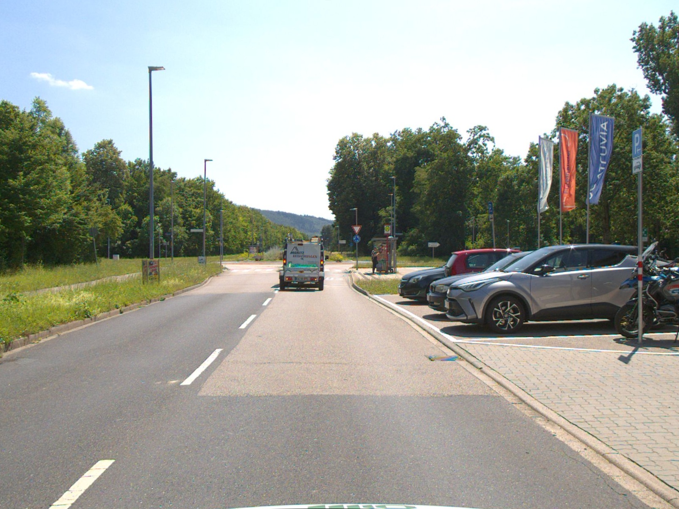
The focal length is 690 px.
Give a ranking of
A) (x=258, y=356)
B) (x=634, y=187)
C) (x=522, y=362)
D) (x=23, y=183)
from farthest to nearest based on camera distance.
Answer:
(x=634, y=187)
(x=23, y=183)
(x=258, y=356)
(x=522, y=362)

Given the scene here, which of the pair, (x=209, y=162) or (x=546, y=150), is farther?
(x=209, y=162)

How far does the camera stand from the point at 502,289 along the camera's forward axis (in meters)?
12.5

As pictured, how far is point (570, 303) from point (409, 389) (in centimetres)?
575

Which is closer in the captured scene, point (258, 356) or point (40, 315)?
point (258, 356)

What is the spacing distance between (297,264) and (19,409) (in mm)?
23524

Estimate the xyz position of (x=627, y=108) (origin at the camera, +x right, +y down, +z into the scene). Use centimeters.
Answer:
(1801, -868, 4318)

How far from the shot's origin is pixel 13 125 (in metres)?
42.0

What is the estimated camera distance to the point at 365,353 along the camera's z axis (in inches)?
420

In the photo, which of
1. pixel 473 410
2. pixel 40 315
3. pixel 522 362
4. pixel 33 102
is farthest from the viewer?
pixel 33 102

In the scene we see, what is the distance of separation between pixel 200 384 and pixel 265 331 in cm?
565

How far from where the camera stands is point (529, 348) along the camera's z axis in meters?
10.7

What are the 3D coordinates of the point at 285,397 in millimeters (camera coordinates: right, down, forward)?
(-567, 1448, 7264)

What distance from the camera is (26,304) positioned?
49.2 ft

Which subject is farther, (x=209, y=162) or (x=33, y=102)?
(x=209, y=162)

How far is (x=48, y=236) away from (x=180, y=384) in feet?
138

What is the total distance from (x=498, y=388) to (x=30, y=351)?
26.1ft

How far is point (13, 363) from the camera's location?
1039 cm

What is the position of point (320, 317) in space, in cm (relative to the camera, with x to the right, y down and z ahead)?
(-45, 144, 1629)

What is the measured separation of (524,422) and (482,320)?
6.24m

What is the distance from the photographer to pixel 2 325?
1195 cm

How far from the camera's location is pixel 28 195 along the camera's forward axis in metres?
37.9

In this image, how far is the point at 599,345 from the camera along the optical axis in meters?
10.9
